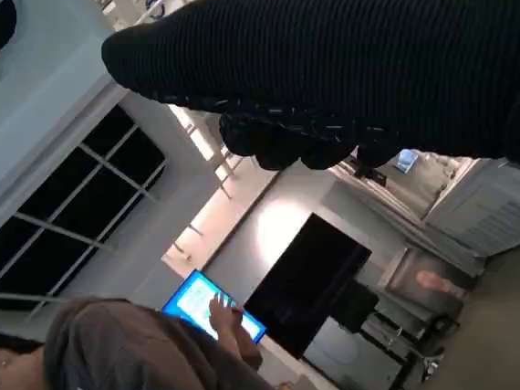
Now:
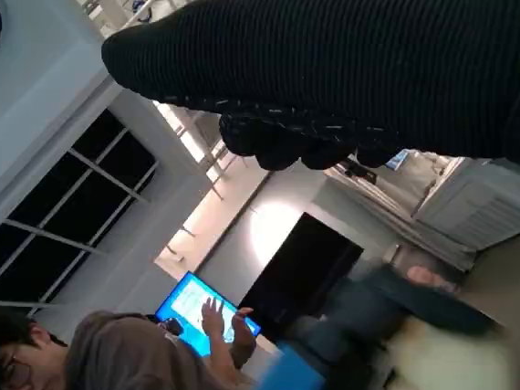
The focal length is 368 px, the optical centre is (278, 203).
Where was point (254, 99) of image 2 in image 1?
on the gripper
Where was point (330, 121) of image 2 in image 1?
on the gripper
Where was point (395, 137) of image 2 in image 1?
on the gripper
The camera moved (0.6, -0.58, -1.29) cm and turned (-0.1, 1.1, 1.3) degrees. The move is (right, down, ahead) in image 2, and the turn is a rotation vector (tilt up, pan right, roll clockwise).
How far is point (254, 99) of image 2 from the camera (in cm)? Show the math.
Same point in image 1: it moves with the camera, so can't triangulate
Depth ~ 7.0 cm
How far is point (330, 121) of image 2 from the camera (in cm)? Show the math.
Same point in image 1: it moves with the camera, so can't triangulate
Depth ~ 6.6 cm
